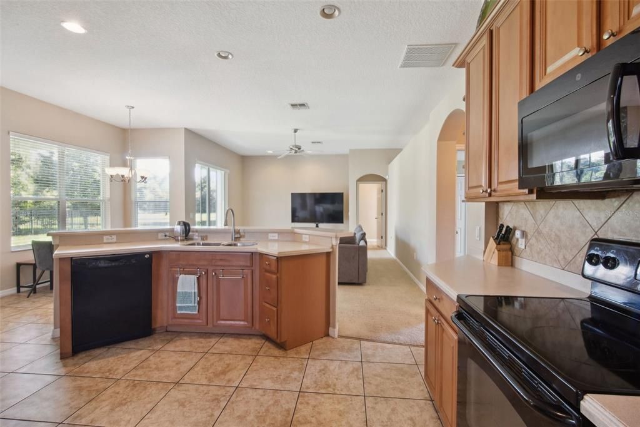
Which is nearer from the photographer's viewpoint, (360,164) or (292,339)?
(292,339)

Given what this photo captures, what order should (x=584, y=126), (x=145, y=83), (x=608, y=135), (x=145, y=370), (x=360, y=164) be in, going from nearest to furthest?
(x=608, y=135) → (x=584, y=126) → (x=145, y=370) → (x=145, y=83) → (x=360, y=164)

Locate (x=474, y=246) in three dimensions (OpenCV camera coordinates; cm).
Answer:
(131, 28, 236)

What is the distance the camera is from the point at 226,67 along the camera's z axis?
3102mm

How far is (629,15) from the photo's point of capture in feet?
2.88

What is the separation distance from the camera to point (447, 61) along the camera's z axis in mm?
2883

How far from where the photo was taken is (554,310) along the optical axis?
3.69ft

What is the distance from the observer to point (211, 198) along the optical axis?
7230 millimetres

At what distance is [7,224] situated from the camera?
389 cm

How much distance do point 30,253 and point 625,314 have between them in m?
6.39

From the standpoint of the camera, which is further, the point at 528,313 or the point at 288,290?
the point at 288,290

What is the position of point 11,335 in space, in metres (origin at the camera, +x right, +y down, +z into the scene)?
(-3.10, 1.23, 2.79)

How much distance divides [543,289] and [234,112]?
4629 millimetres

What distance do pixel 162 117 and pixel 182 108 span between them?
2.57ft

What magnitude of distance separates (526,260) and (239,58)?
10.2 feet

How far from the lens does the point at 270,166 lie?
8.89 metres

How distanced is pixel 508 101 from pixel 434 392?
5.76 feet

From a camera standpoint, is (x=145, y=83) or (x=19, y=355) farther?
(x=145, y=83)

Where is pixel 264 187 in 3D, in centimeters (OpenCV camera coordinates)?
(-178, -84, 895)

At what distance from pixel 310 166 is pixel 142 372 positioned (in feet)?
23.4

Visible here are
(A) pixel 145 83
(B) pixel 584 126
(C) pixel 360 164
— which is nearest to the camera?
(B) pixel 584 126

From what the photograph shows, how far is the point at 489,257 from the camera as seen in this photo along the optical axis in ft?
6.59

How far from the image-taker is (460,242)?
17.0ft
